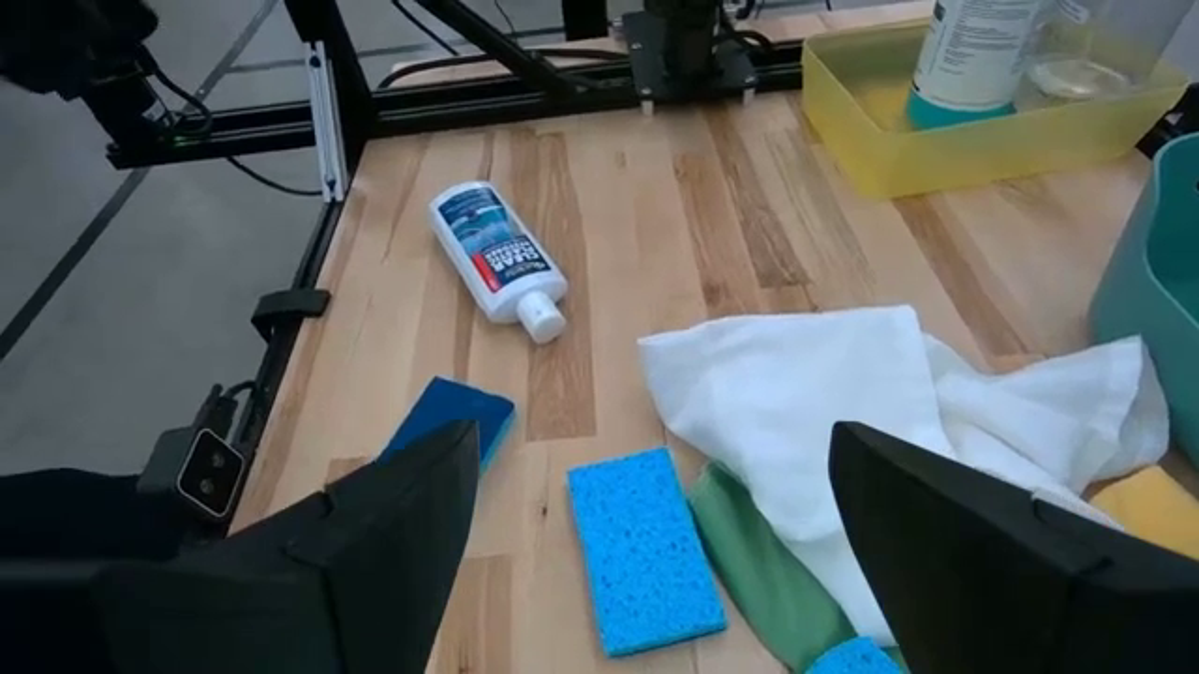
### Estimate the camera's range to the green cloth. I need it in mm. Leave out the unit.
310

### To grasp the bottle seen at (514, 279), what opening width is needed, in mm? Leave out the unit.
64

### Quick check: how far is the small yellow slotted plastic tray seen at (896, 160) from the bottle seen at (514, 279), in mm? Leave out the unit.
321

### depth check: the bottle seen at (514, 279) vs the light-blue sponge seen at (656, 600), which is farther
bottle

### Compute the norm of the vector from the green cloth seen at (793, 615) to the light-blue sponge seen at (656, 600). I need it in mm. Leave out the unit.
71

